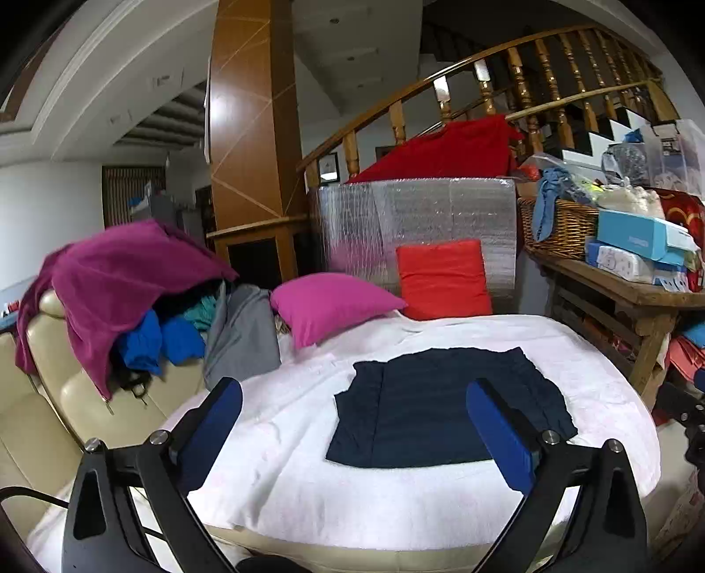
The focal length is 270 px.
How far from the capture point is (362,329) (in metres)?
0.917

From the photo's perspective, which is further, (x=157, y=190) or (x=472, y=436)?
(x=157, y=190)

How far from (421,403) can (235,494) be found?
402 mm

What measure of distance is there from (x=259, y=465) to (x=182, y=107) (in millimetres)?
4274

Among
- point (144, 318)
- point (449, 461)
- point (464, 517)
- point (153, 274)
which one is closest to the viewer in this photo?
point (464, 517)

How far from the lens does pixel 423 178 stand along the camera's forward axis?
3.727 ft

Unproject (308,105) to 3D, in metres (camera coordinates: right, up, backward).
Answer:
(-0.685, 3.087, -3.366)

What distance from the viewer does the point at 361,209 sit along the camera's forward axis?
4.089 ft

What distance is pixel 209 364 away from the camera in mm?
764

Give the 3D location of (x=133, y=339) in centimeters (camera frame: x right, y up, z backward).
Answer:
(-53.3, -8.9, -49.7)

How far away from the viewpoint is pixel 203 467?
0.236ft

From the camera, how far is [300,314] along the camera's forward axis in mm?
827

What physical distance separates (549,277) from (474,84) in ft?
11.530

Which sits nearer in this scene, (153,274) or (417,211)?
(153,274)

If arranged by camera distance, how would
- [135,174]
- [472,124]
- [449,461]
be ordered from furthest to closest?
[135,174] > [472,124] > [449,461]

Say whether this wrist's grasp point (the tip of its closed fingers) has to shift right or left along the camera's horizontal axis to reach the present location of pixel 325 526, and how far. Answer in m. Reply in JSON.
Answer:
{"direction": "left", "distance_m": 0.042}

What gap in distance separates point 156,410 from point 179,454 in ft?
2.318

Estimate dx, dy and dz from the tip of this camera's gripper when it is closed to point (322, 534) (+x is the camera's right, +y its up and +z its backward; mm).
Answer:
(-46, -334, -180)

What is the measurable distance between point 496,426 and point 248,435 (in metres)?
0.591

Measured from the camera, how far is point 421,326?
97.7 centimetres

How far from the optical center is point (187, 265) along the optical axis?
0.761 meters

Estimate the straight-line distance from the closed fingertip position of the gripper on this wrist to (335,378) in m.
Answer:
0.632

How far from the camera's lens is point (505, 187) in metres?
1.036

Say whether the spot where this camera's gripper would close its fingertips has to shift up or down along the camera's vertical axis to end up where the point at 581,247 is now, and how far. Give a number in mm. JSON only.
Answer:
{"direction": "up", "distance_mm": 237}

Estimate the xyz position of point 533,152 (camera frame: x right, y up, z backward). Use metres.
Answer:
(0.983, 0.814, -1.049)

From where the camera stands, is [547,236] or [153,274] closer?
[153,274]

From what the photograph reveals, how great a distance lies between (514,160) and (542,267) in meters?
0.567
